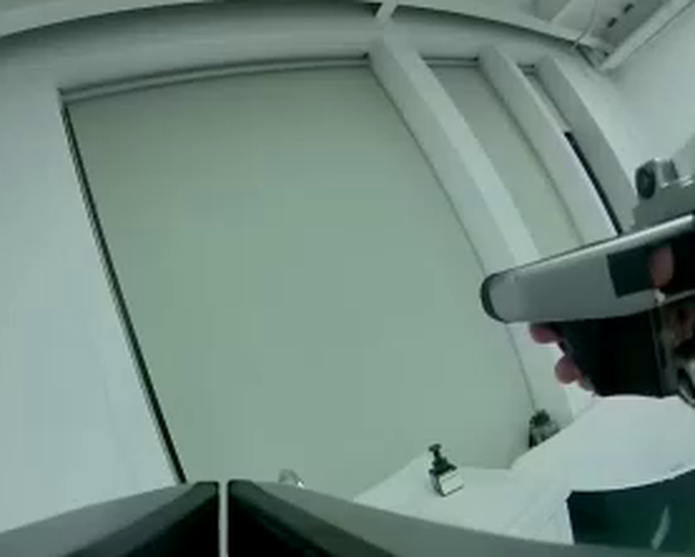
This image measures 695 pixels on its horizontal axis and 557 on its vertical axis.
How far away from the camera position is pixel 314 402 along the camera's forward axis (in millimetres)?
1203

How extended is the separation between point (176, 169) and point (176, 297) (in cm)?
48.0

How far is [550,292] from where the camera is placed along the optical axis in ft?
0.535

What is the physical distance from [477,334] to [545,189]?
3.833ft

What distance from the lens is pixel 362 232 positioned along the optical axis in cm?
151.0

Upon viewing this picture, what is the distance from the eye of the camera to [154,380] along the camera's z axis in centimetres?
98.1

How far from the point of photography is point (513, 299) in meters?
0.175

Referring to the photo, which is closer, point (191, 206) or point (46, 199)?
point (46, 199)

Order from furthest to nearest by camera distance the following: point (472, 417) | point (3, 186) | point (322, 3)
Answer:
point (322, 3)
point (472, 417)
point (3, 186)

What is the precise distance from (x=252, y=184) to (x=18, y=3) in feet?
3.431

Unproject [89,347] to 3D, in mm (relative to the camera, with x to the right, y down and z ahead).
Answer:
(-646, 175, 796)

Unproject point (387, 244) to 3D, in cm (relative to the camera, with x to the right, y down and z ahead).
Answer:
(16.0, -13.4, 154.9)

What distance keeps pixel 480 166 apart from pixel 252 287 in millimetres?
1199

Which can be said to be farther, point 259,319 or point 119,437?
point 259,319

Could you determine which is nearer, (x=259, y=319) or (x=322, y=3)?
(x=259, y=319)

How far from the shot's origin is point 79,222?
0.874 metres

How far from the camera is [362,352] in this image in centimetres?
134.5

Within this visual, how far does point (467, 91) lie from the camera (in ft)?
7.363

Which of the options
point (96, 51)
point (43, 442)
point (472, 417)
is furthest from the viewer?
point (472, 417)

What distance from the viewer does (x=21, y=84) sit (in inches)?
35.22

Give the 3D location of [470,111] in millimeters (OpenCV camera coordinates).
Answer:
(733, -943, 2172)

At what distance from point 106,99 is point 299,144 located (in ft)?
2.584

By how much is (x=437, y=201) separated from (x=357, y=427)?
3.477ft
